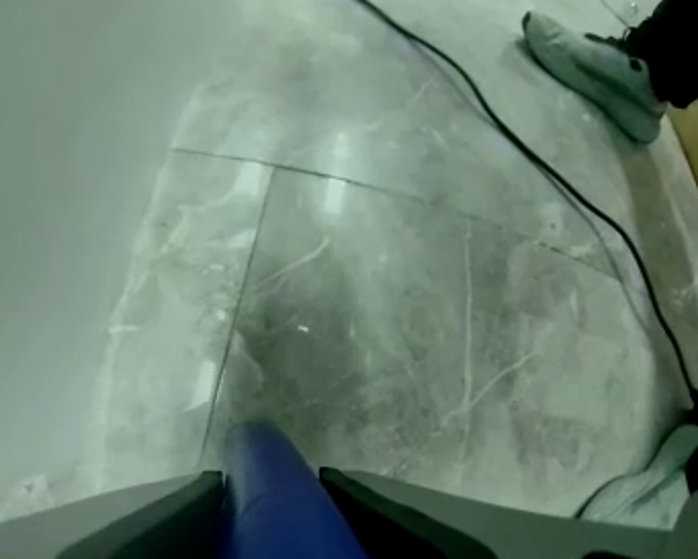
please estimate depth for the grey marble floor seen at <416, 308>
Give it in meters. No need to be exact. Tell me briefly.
Roughly 0.26 m from the viewpoint.
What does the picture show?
A gripper holds a blue object above a shiny, marble-like tiled floor, with a black cable and a person's shoes on the right.
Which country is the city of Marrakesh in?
Morocco
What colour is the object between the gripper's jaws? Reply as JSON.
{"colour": "blue"}
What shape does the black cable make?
A long, gentle curve
